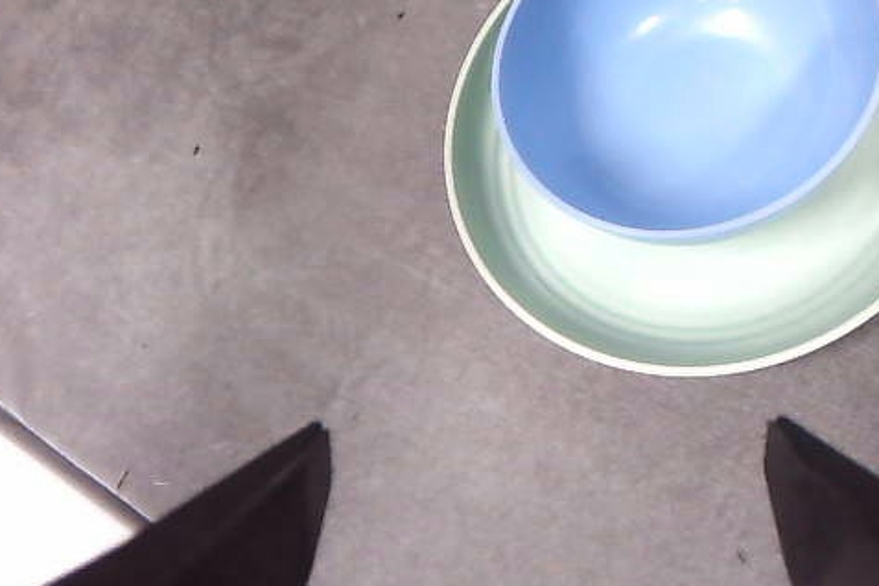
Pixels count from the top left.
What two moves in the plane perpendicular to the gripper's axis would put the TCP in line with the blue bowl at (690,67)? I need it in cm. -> right by 6, up by 2
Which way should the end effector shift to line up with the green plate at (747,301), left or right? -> right
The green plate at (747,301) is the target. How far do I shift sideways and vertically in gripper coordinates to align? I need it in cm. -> right by 7, down by 6
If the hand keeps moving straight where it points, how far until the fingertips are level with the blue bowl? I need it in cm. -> 25
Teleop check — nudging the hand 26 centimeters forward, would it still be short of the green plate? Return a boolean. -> false
